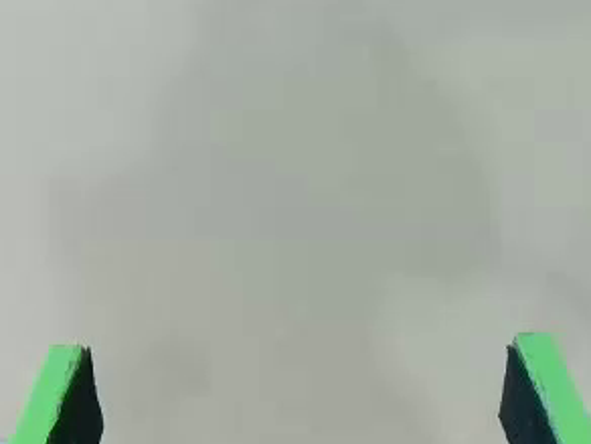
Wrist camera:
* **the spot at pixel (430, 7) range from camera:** 250 millimetres.
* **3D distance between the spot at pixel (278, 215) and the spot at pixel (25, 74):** 114 millimetres.
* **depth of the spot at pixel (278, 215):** 255 millimetres.
